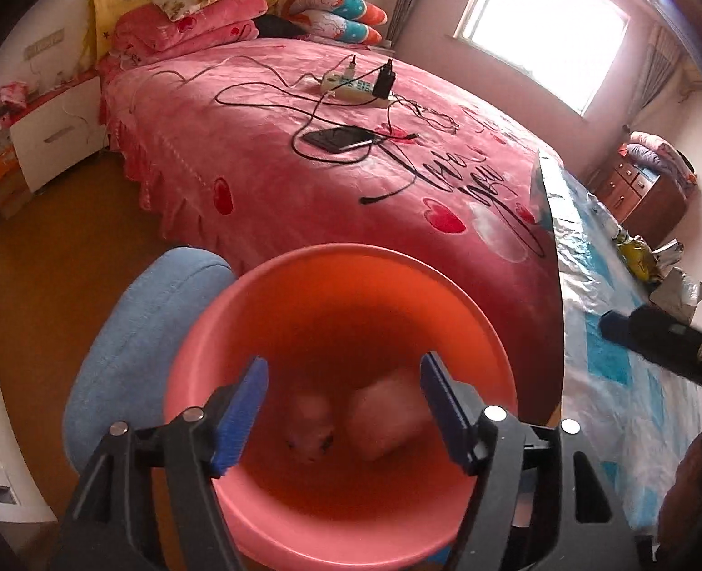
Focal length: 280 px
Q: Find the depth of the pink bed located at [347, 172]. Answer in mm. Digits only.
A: 308
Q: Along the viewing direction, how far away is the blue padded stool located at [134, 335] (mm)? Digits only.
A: 150
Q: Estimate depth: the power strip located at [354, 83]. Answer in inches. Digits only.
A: 20.8
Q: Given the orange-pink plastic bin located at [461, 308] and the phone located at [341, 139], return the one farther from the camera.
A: phone
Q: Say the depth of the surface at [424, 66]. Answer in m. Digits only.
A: 2.064
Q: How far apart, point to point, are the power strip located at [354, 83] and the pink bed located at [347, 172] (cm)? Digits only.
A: 40.6
